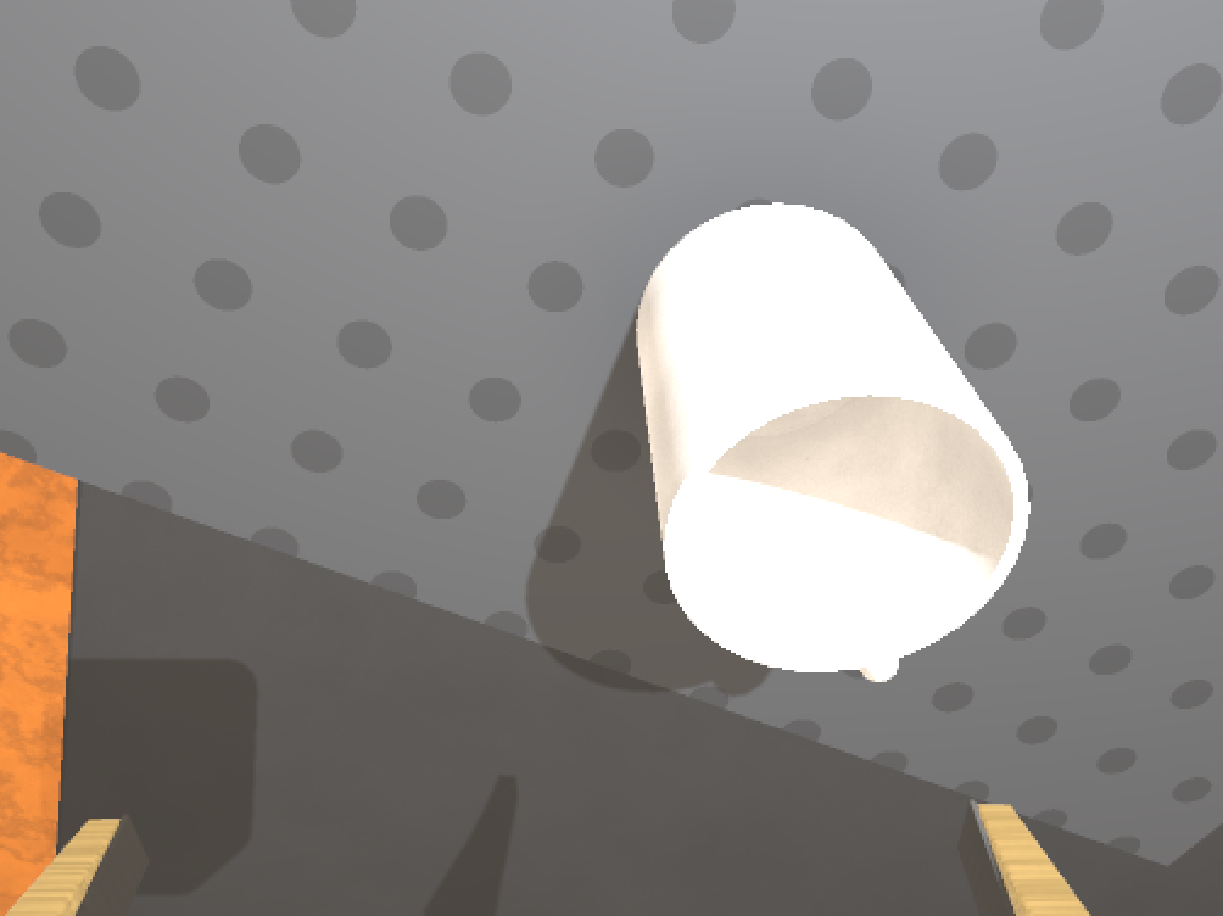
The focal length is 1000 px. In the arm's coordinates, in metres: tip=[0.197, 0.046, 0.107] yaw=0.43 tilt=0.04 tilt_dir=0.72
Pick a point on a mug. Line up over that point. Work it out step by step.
Mug: pixel (829, 483)
Where the gripper would land: (561, 228)
Offset right in the picture ≈ 0.071 m
Offset up in the picture ≈ -0.063 m
Picture right, in the arm's axes = (cos(yaw), sin(yaw)) = (cos(0.43), sin(0.43)) = (0.909, 0.417)
Picture up, in the arm's axes = (-sin(yaw), cos(yaw)) = (-0.417, 0.909)
Move = offset right × picture right + offset up × picture up = 0.071 × (0.909, 0.417) + (-0.063) × (-0.417, 0.909) = (0.091, -0.028) m
Target = tip + move = (0.197, 0.046) + (0.091, -0.028) = (0.288, 0.018) m
Length of the move = √(0.091² + (-0.028)²) = 0.095 m
Lined up before the move (within 0.02 m)? 0.095 ≥ 0.02, so no
